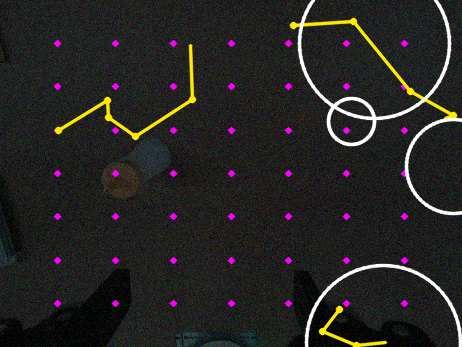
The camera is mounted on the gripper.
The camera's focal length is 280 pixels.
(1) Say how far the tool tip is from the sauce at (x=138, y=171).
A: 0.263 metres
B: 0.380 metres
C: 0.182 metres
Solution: A
